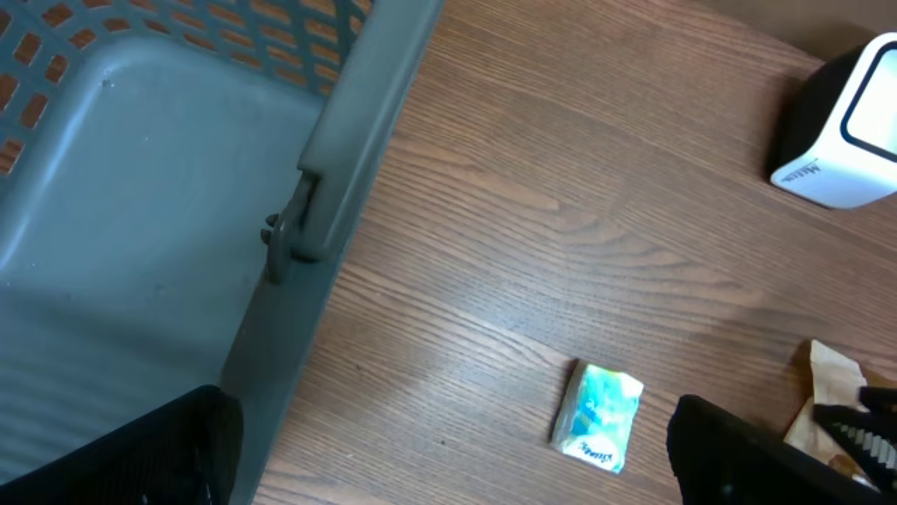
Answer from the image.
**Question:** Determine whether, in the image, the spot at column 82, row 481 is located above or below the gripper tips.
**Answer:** below

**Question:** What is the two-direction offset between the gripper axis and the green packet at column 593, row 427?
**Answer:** right by 111 mm, down by 201 mm

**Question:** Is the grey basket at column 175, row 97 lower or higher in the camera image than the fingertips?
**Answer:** higher

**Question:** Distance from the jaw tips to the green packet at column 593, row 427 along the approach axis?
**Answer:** 185 mm

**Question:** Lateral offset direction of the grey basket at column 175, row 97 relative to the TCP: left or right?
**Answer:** left

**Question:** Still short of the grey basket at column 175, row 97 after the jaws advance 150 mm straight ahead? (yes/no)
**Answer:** yes

